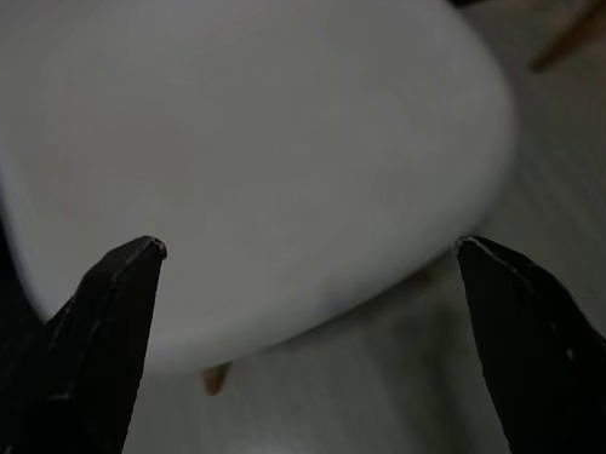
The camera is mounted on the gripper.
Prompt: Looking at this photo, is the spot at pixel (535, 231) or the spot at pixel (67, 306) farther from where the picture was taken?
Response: spot at pixel (535, 231)

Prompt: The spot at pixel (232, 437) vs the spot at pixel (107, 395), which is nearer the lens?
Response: spot at pixel (107, 395)

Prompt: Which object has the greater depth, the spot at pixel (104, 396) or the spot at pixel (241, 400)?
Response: spot at pixel (241, 400)

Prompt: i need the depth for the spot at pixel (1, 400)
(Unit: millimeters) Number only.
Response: 65

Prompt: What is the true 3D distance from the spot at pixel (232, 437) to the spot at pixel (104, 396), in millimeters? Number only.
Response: 689

